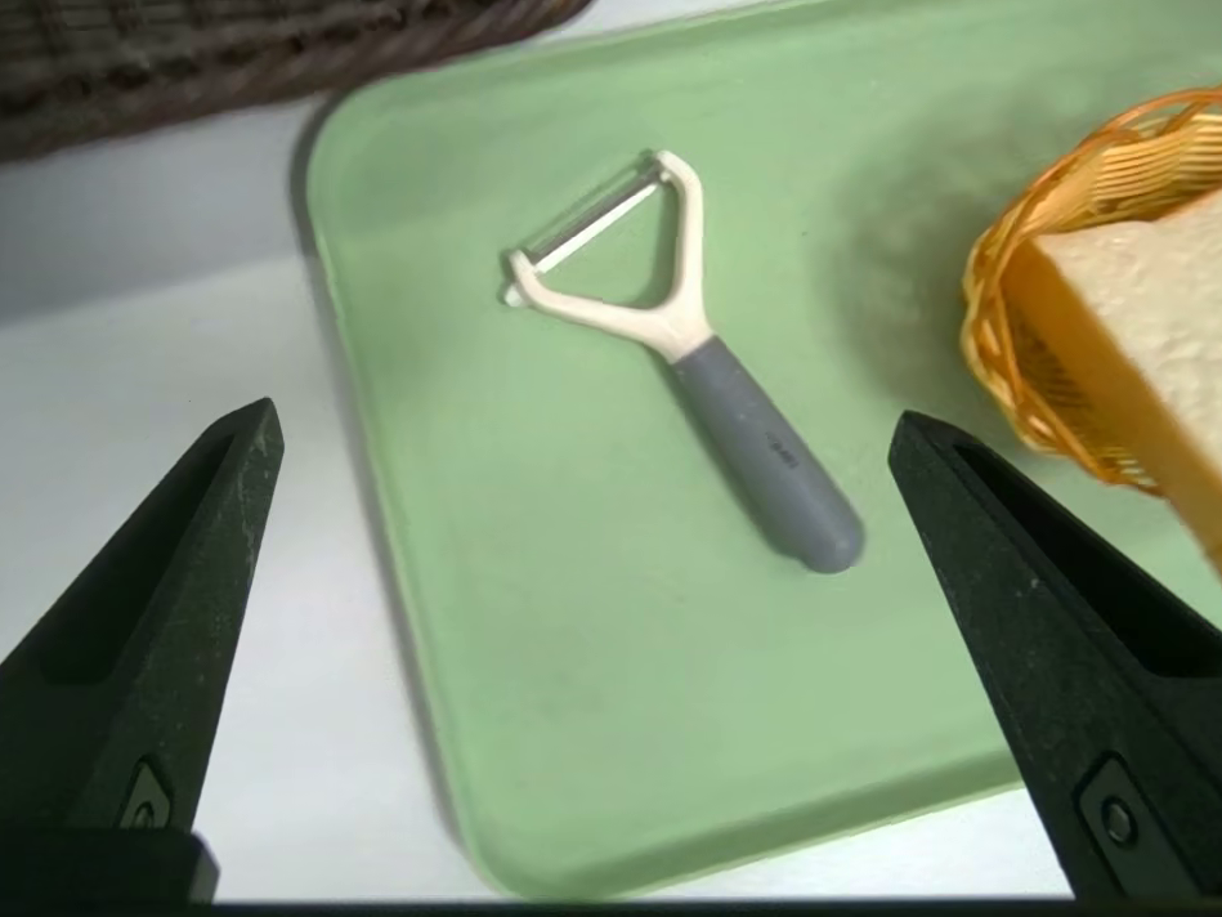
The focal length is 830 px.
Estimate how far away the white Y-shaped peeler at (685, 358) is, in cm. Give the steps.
Actual size ≈ 13.8 cm
Endpoints: (586, 215), (833, 572)
Size in the image = √((833 − 586)² + (572 − 215)²) = 434 px
Depth = focal length × actual size ÷ size in the image = 830 × 13.8 ÷ 434 = 26.4 cm
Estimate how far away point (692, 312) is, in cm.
26.1
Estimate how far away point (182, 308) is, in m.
0.263
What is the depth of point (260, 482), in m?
0.114
